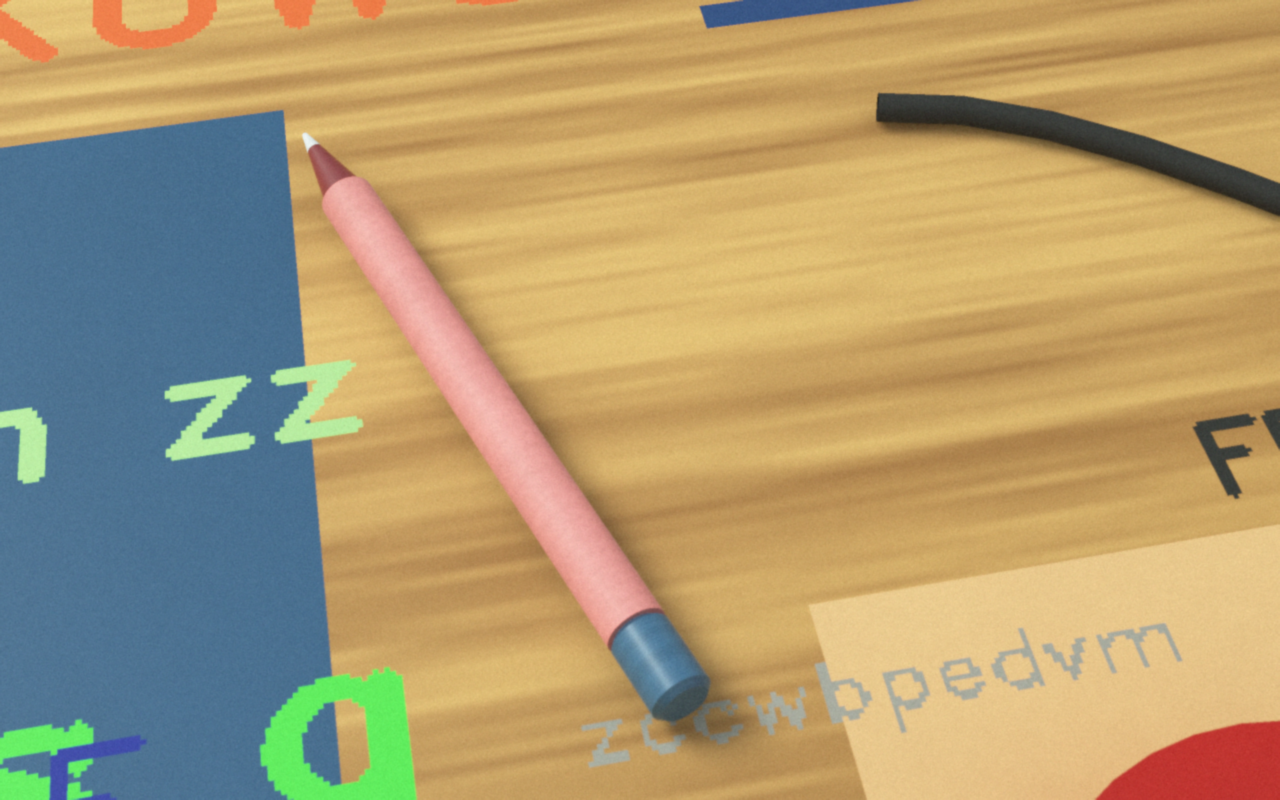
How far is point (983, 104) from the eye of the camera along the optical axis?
0.290 metres

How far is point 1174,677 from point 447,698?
0.315 ft

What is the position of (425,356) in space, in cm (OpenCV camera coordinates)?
(-3.2, -0.7, 25.4)

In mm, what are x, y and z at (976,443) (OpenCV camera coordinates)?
(49, 6, 250)

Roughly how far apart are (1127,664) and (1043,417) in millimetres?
43

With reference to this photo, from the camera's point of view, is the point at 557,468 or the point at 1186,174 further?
the point at 1186,174

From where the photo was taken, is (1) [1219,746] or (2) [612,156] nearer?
(1) [1219,746]

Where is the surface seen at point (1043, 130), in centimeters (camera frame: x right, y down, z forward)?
(6.8, -4.6, 28.9)

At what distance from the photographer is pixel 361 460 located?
24.9cm

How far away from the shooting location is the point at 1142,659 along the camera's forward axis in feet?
0.742

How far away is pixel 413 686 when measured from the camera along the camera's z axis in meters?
0.225

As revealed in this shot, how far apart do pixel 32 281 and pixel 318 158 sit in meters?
0.050

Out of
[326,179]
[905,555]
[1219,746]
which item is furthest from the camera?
[326,179]

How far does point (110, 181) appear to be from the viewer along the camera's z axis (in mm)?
289

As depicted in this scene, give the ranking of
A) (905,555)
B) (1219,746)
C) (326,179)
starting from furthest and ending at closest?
(326,179)
(905,555)
(1219,746)

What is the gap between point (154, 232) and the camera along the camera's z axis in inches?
11.04

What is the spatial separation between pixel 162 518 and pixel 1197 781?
143 mm

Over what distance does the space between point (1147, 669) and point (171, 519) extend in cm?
13.7

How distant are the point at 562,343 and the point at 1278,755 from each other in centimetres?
12.0

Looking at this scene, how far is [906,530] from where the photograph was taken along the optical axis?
0.788 ft

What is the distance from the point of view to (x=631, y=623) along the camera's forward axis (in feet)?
0.724

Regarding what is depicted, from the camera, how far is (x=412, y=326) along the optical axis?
0.257 m

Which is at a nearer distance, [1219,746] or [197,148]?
[1219,746]
